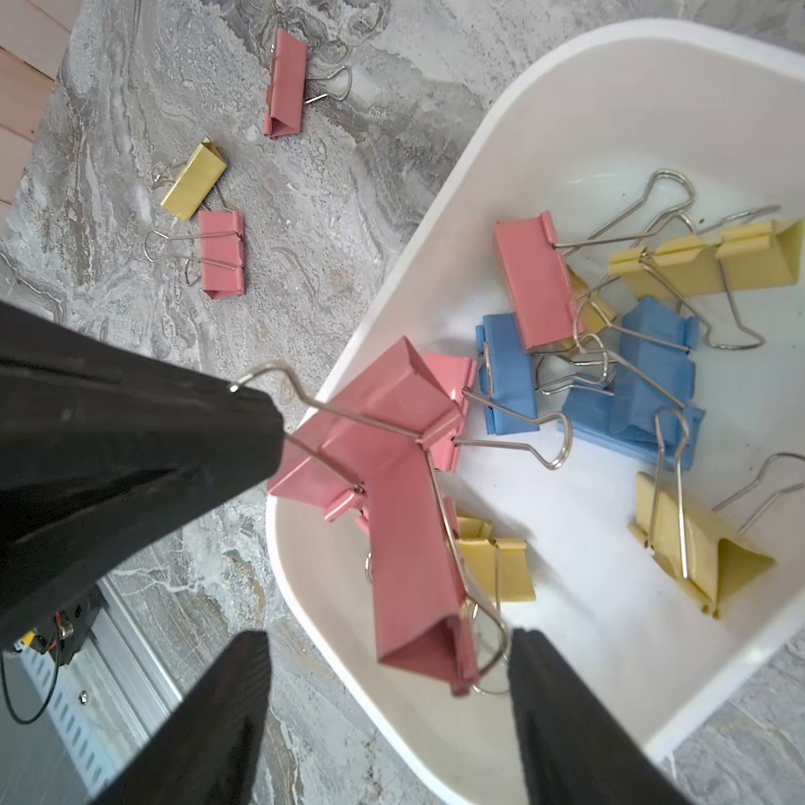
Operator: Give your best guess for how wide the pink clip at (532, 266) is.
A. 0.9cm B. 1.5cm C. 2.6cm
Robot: C
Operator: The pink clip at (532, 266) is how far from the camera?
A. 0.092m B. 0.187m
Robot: B
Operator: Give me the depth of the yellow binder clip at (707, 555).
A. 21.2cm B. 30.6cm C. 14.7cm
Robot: C
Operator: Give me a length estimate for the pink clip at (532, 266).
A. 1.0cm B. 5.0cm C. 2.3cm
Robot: B
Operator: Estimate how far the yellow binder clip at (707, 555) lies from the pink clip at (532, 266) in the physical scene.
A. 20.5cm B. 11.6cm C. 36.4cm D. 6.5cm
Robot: B
